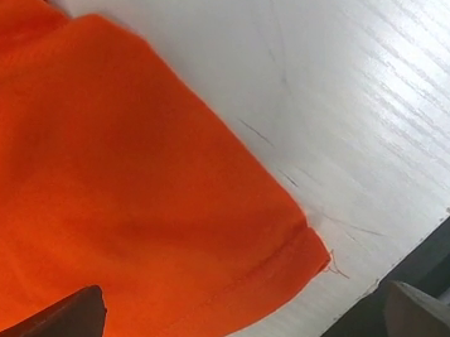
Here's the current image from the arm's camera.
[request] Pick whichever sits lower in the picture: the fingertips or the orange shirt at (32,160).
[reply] the fingertips
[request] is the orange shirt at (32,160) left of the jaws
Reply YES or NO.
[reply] YES
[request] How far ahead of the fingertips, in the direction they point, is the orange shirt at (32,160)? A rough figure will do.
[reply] about 2 inches
